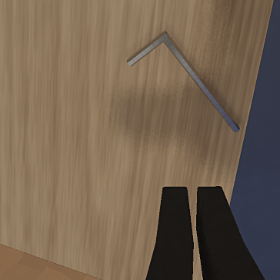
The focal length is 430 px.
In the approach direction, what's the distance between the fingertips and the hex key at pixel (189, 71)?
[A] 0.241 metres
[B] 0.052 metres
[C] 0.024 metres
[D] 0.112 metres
[D] 0.112 metres
